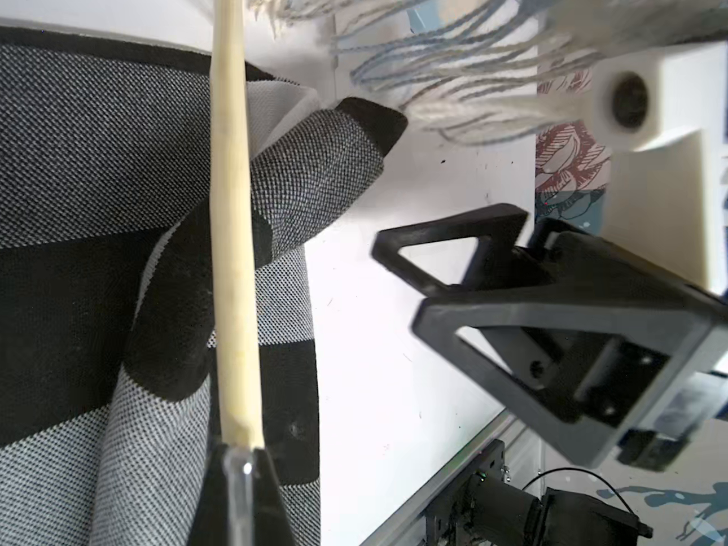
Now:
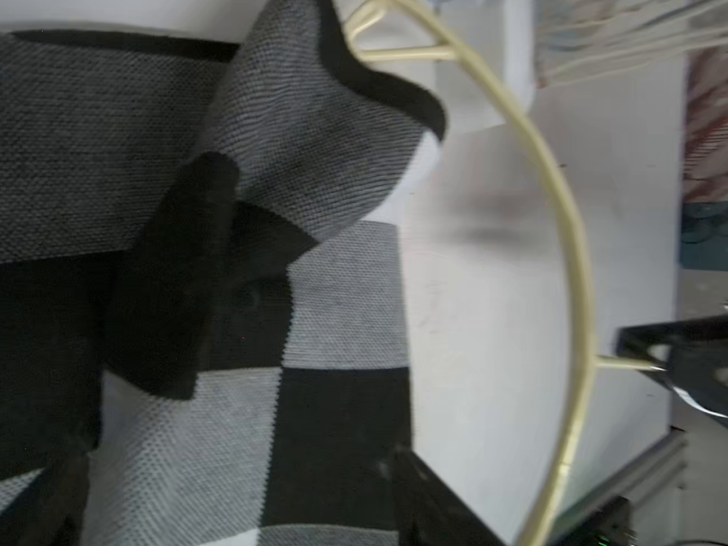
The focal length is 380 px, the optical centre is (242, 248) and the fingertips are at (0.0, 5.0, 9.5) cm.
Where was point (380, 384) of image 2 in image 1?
[288, 356]
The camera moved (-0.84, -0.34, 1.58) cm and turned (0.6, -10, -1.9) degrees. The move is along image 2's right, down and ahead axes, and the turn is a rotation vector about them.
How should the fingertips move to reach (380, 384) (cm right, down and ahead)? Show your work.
Same point in image 1: (288, 356)
Lens distortion: small
Without the rotation = (288, 356) rotated by (-0.6, 10, 1.9) degrees = (354, 367)
Shift in x = 354 - 380 = -26 px
Pixels from centre = 354 - 242 = 112 px
Depth = (focal length * move right - pixels from centre * move ahead) / shift = (380 * (-0.84) - 112 * 1.58) / (-26) = (-319.2 - 176.96) / (-26) = -496.16 / (-26) = 19.1 cm
Right of the camera ~ 6.9 cm
Down from the camera ~ 6.4 cm
From the fingertips = (right, down, depth) - fingertips = (6.9, 6.4, 19.1) - (0.0, 5.0, 9.5) = (6.9, 1.4, 9.6) cm
Is that point where the fingertips would close? no
